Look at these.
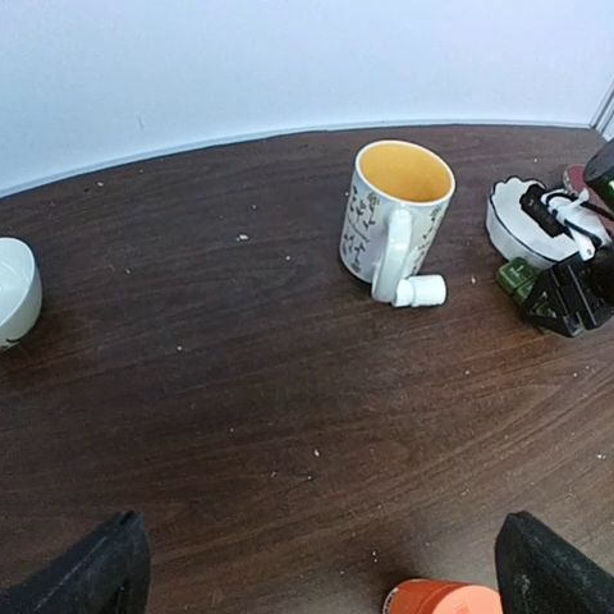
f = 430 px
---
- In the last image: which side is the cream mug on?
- right
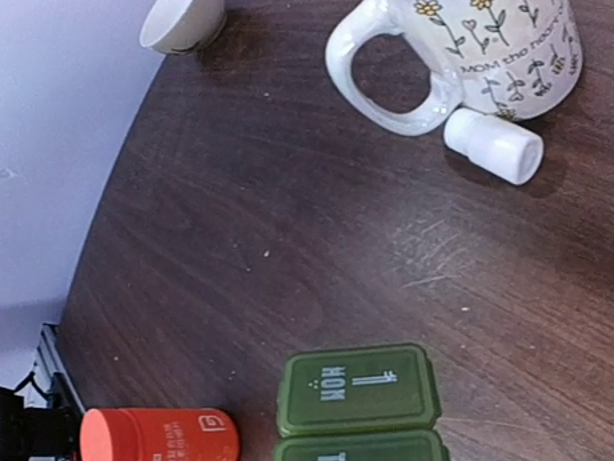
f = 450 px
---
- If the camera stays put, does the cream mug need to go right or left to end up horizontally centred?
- left
